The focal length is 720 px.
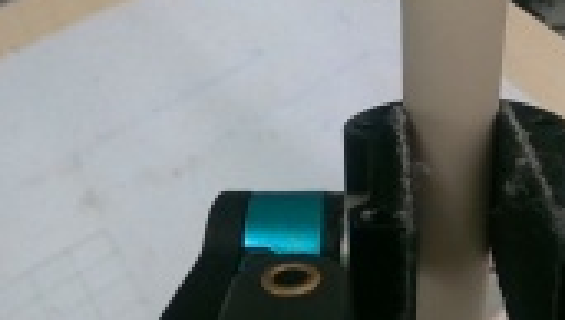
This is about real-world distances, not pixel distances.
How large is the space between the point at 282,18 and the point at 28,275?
253 millimetres

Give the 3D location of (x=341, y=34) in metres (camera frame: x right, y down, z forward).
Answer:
(0.045, -0.092, 0.523)

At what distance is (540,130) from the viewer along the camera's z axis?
92 mm

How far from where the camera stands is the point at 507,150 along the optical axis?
9.4cm

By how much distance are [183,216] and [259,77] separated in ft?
0.40

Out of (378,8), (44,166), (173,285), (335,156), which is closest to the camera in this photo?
(173,285)

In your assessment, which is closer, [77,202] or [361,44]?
[77,202]

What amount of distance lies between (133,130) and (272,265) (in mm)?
439

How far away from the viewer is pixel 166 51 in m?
0.55

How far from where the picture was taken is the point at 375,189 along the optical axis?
0.08 m

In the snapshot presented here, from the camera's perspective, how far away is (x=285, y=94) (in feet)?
1.62

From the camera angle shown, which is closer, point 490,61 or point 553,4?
point 490,61

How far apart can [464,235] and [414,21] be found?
39mm

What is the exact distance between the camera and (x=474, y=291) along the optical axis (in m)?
0.12

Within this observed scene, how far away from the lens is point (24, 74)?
56.2cm

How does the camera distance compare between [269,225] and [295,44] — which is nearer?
[269,225]

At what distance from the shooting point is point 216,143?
1.564 ft

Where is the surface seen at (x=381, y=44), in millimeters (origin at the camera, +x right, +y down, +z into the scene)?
(72, -83, 509)

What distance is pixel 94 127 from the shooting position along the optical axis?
1.673 feet

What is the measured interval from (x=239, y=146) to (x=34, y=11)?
0.27 metres

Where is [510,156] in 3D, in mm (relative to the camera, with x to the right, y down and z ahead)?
(30, 0, 93)

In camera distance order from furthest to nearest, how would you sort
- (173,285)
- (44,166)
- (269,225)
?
(44,166), (173,285), (269,225)

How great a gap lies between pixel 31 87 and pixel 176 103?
0.12 metres
